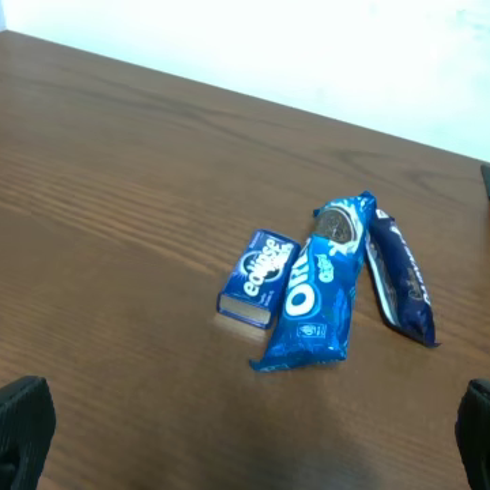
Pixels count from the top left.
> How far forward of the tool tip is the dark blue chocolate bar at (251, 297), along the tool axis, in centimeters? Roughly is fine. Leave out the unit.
18
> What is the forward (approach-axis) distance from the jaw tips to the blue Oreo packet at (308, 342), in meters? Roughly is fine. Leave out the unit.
0.14
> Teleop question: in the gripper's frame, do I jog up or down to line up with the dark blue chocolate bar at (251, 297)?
down
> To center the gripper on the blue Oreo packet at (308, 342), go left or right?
right
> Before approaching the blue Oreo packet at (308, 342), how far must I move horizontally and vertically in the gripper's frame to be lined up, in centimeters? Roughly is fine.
3 to the right, then 9 down
